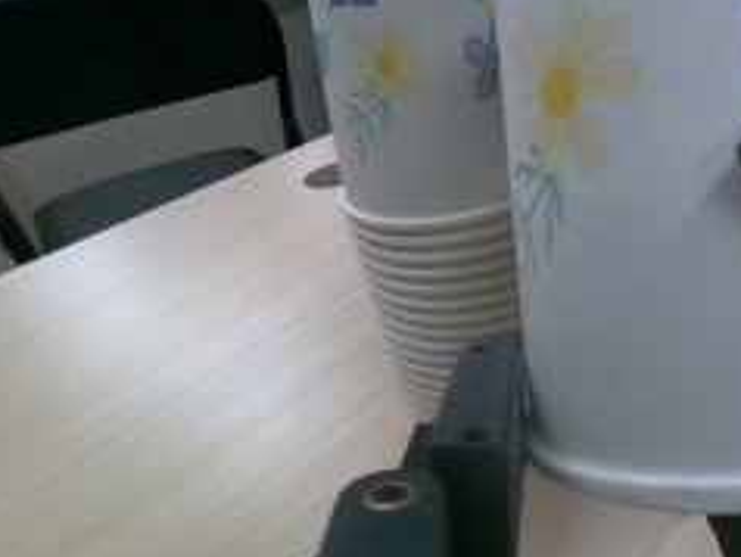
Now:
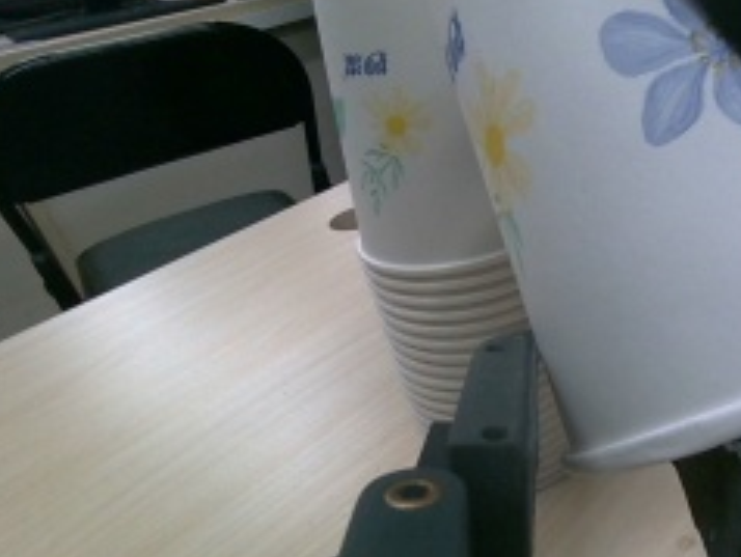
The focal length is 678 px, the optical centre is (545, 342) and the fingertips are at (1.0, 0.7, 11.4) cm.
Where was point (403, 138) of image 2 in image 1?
[393, 78]
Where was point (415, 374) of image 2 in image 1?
[398, 335]
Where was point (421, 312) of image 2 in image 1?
[407, 269]
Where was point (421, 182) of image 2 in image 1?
[413, 127]
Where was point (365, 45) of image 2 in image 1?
out of view
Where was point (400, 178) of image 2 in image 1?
[388, 124]
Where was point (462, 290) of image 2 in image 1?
[452, 247]
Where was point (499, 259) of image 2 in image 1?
[497, 214]
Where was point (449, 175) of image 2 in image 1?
[446, 120]
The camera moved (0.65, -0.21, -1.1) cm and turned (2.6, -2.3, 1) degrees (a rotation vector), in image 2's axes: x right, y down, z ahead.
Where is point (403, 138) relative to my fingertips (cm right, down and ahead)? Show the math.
Match in image 1: (393, 78)
Lens distortion: small
Without the rotation = (393, 78) rotated by (-2.6, 2.3, -1) degrees = (419, 117)
Shift in y = 117 - 138 = -21 px
Pixels from centre = 117 - 342 = -225 px
Depth = (focal length * move down - pixels from centre * move ahead) / shift = (678 * (-0.21) - (-225) * (-1.1)) / (-21) = (-142.38 - 247.5) / (-21) = -389.88 / (-21) = 18.6 cm
Right of the camera = (x - centre x) * depth / focal length = (403 - 545) * 18.6 / 678 = -3.9 cm
Down from the camera = (y - centre y) * depth / focal length = (138 - 342) * 18.6 / 678 = -5.6 cm
Offset = (right, down, depth) - fingertips = (-3.9, -5.6, 18.6) - (1.0, 0.7, 11.4) = (-4.9, -6.3, 7.2) cm
Between the fingers? no
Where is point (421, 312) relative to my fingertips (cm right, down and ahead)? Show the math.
Match in image 1: (407, 269)
Lens distortion: small, but the shift is too small to rely on once the turn is undone
Depth ≈ 21.9 cm
Right of the camera = (x - centre x) * depth / focal length = (421 - 545) * 21.9 / 678 = -4.0 cm
Down from the camera = (y - centre y) * depth / focal length = (312 - 342) * 21.9 / 678 = -1.0 cm
Offset = (right, down, depth) - fingertips = (-4.0, -1.0, 21.9) - (1.0, 0.7, 11.4) = (-5.0, -1.7, 10.5) cm
Between the fingers? no
